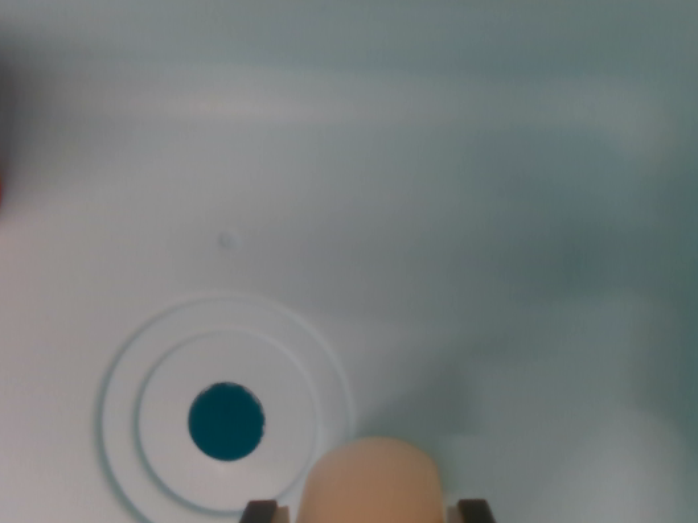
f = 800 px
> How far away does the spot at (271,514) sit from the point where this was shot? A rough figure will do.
Depth: 0.14 m.
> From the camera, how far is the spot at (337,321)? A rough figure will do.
Close to 0.19 m.
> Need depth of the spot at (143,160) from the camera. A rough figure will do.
Looks like 0.19 m.
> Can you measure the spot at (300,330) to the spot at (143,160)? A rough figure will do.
Just about 0.05 m.
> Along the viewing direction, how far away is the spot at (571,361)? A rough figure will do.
I'd say 0.18 m.
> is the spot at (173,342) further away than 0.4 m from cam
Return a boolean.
false
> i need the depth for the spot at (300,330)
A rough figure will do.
Close to 0.19 m.
